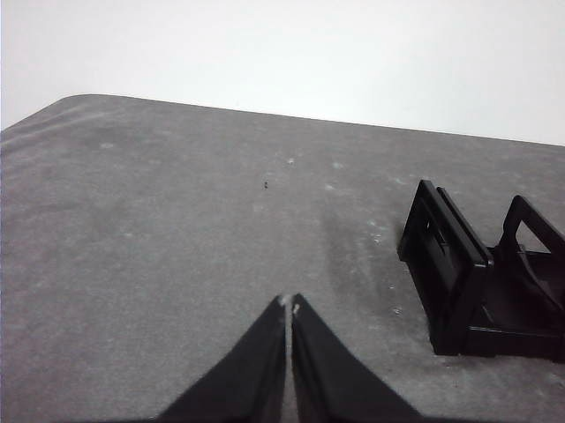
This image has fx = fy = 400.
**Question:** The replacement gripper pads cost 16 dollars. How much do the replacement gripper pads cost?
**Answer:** The replacement gripper pads cost 16 dollars.

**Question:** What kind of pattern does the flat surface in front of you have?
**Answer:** Fine, mottled speckles

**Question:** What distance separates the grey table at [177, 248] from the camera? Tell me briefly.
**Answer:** The z-distance from the camera to the grey table at [177, 248] is 35.0 centimetres.

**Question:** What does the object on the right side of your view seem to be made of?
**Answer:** It seems to be made of black plastic.

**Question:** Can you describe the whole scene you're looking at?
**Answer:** I see a wide, mostly empty grey surface with a plain, pale background behind it. A black, rack-like object with upright parts sits at the right edge, partly cut off. Dark, blurry gripper fingers show at the bottom of my view.

